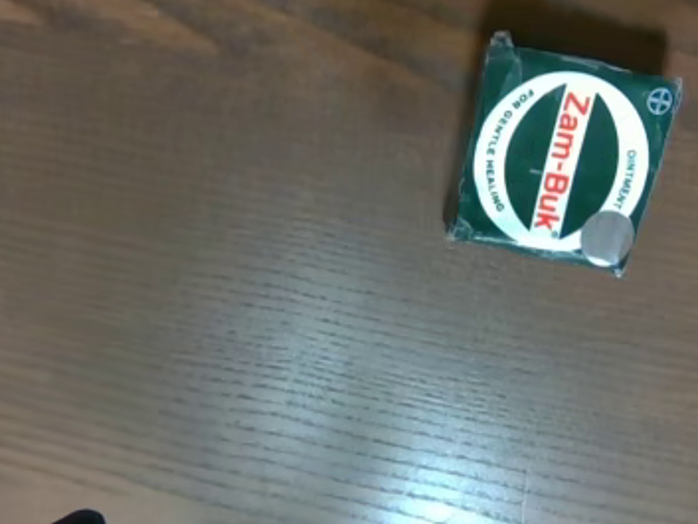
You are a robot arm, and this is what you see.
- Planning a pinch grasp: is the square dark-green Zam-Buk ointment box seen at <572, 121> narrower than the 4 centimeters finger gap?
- No
